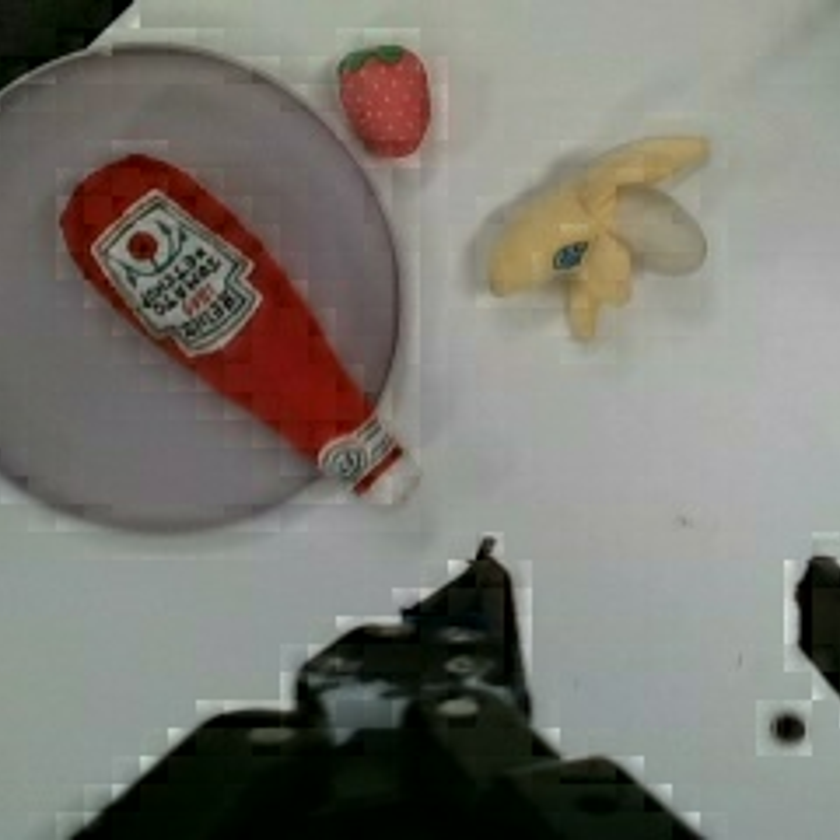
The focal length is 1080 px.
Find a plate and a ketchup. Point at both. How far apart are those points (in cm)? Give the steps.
Plate: at (26, 383), depth ≈ 53.6 cm
Ketchup: at (225, 316), depth ≈ 48.9 cm
Offset in the image plane ≈ 11.2 cm
Depth offset = 53.6 − 48.9 = 4.7 cm
Straight-line distance = √(offset in the image plane² + depth offset²) = √(11.2² + 4.7²) = 12.1 cm
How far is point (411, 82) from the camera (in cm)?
52.0
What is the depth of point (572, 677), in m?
0.558
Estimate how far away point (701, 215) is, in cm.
56.4
